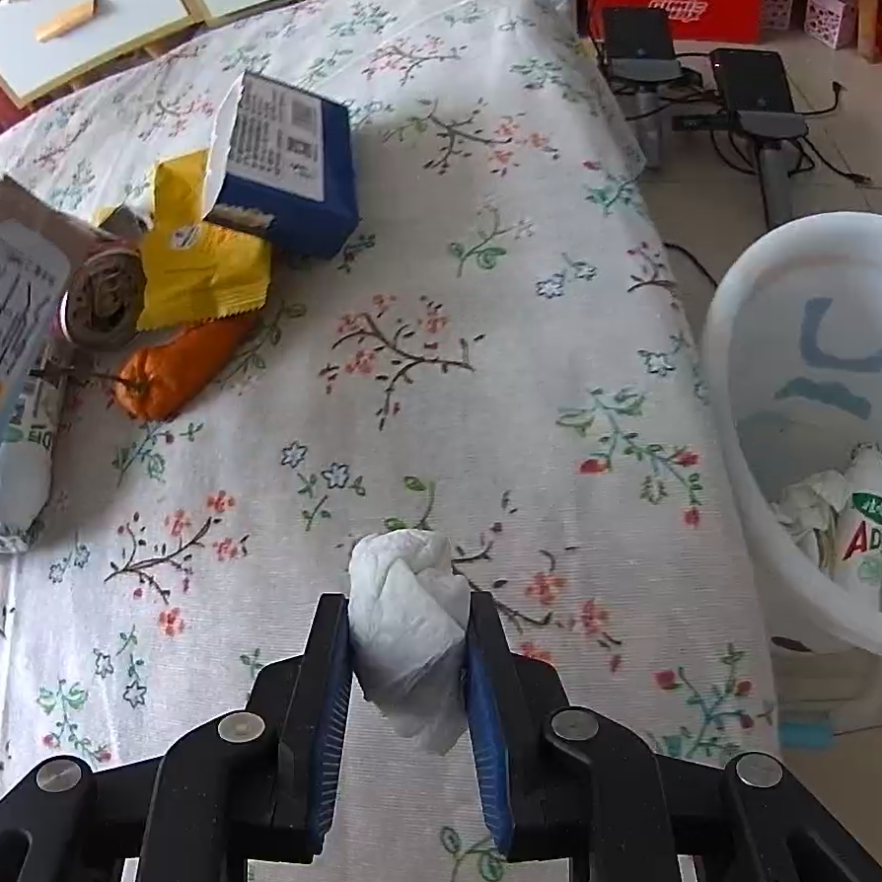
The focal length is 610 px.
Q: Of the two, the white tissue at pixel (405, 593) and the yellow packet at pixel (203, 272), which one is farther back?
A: The yellow packet.
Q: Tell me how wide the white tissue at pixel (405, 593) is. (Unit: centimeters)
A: 2.0cm.
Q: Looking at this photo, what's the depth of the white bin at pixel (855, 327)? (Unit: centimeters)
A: 25.0cm.
